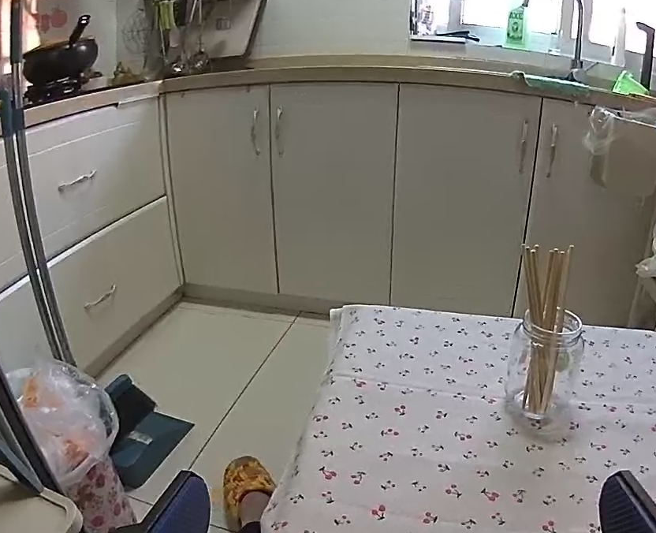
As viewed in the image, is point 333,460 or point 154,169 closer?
point 333,460

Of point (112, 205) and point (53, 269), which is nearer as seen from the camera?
point (53, 269)

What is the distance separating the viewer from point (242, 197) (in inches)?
59.60

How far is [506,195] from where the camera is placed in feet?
4.10

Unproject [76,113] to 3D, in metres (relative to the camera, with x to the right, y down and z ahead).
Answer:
(-0.665, -0.415, 1.115)

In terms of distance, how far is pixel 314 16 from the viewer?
68.14 inches

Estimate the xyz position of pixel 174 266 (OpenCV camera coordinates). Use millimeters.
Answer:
(-541, -10, 1661)

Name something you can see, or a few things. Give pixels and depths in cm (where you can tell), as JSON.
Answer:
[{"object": "chopsticks", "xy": [546, 322], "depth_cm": 50.6}, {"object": "glass jar", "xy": [544, 370]}, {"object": "table", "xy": [445, 521], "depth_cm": 38.8}]

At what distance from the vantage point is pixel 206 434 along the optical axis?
112.0 cm

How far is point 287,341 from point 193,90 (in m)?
0.84

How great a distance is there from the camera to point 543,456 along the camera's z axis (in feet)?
1.49

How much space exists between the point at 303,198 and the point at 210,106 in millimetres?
416

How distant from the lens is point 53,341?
2.755 ft

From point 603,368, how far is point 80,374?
2.752 ft

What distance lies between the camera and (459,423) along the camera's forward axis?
515 mm

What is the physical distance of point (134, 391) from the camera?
0.96 m

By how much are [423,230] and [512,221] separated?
0.25 meters

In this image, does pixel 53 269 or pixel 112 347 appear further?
pixel 112 347
